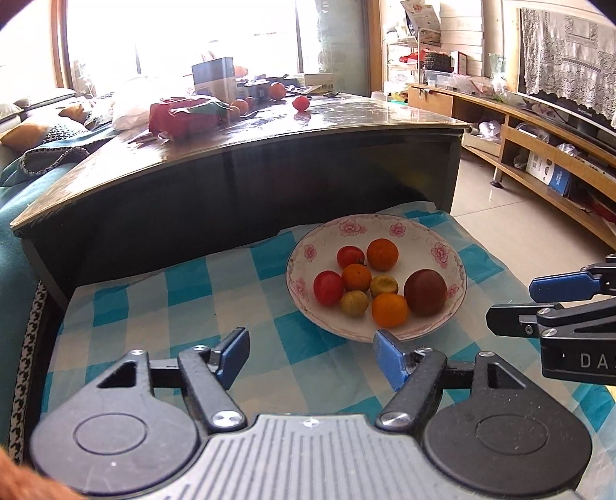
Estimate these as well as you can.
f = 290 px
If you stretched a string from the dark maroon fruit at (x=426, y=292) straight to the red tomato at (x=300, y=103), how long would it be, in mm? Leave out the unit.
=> 338
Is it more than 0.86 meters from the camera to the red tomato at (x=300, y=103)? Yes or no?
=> No.
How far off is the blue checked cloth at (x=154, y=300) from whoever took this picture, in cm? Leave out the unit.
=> 29.3
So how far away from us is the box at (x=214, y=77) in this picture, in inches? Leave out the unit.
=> 19.3
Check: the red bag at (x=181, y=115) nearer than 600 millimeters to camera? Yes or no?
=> Yes.
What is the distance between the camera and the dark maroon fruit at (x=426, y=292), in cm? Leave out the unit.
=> 23.1
